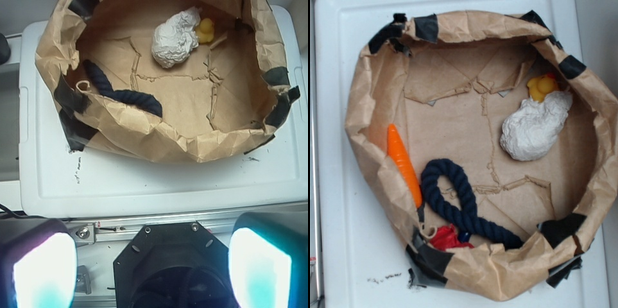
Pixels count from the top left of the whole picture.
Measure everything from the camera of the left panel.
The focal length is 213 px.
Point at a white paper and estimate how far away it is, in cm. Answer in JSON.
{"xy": [175, 39], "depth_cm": 26.4}
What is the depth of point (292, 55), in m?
0.287
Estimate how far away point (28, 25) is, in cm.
30.9
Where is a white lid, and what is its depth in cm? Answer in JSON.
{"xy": [161, 186], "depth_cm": 28.1}
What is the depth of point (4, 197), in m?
0.305
